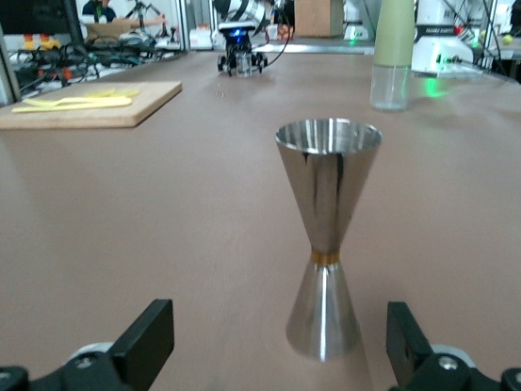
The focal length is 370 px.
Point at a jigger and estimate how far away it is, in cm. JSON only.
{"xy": [327, 154], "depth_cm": 14.2}
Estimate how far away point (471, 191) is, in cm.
37.6
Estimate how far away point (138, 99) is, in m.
0.686
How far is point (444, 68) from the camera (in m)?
1.133
